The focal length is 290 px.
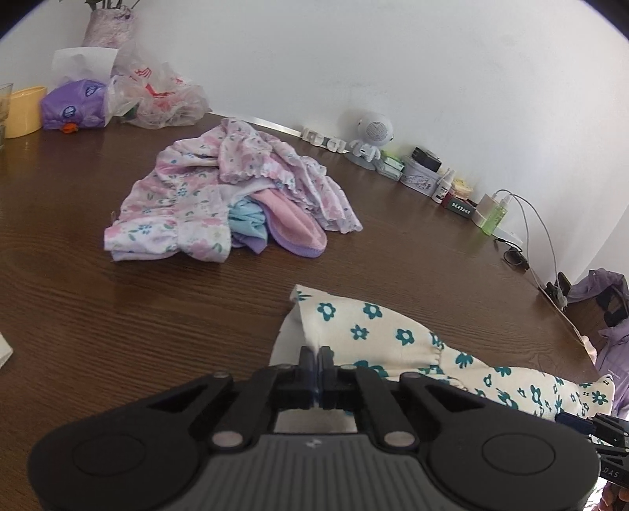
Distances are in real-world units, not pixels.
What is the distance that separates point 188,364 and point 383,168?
24.52 inches

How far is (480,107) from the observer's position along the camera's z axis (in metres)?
0.577

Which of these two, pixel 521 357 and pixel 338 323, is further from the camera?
pixel 521 357

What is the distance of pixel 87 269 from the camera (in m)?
0.167

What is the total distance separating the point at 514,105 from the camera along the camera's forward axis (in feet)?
1.833

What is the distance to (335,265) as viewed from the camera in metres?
0.288

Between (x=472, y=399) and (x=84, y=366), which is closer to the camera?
(x=472, y=399)

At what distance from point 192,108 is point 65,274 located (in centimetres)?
42.5

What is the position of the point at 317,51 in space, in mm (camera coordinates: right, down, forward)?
(5, -518, 499)

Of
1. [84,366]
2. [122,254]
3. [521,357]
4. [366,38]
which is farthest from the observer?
[366,38]

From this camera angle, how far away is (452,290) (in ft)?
1.160

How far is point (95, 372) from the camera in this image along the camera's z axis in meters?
0.125

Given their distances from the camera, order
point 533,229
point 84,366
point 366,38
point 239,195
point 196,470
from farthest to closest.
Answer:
point 533,229, point 366,38, point 239,195, point 84,366, point 196,470

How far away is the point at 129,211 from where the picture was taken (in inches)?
8.67

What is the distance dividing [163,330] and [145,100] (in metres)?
0.457

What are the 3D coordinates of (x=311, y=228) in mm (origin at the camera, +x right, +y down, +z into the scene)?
(-3, -56, 288)

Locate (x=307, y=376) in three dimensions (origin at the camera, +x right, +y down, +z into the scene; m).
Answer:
(-0.003, 0.035, 0.108)

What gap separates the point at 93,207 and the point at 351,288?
26.2 centimetres

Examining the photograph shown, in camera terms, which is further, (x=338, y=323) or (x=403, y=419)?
(x=338, y=323)

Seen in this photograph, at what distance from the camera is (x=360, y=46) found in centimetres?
49.1

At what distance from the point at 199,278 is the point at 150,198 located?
10.7 cm

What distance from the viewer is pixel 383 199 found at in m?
0.509

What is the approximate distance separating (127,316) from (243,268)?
0.103 m
